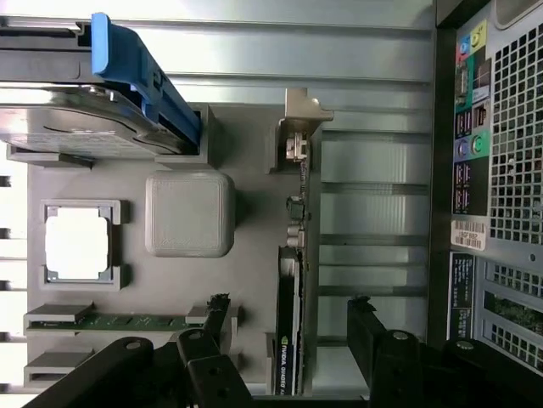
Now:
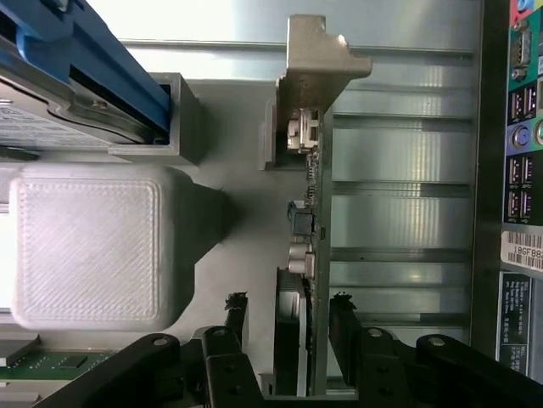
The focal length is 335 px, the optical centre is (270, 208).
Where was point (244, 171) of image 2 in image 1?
[253, 174]
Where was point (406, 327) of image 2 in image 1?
[381, 297]
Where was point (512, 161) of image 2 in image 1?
[458, 166]
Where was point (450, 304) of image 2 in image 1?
[414, 279]
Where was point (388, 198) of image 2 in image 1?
[365, 195]
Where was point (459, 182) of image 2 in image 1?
[421, 182]
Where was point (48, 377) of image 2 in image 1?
[107, 329]
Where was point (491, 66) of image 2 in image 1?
[442, 94]
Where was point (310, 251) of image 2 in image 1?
[302, 229]
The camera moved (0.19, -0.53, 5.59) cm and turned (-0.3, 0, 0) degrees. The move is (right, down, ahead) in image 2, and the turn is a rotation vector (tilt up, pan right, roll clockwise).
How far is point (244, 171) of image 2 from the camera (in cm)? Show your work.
Same point in image 1: (253, 174)
Lens distortion: small
Corrected for the turn = (253, 174) rotated by (0.3, 0, 0) degrees = (253, 172)
Shift in x = 253 − 244 = 9 px, too small to triangulate
Depth ≈ 19.4 cm
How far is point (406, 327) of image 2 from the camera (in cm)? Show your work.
Same point in image 1: (381, 297)
Lens distortion: small
Corrected for the turn = (381, 297) rotated by (0.3, 0, 0) degrees = (381, 295)
Shift in y = 295 − 327 = -32 px
Pixels from centre = 295 − 208 = 87 px
Depth = (focal length × move down − pixels from centre × move ahead) / shift = (335 × (-0.53) − 87 × 5.59) / (-32) = (-177.55 − 486.33) / (-32) = -663.88 / (-32) = 20.7 cm
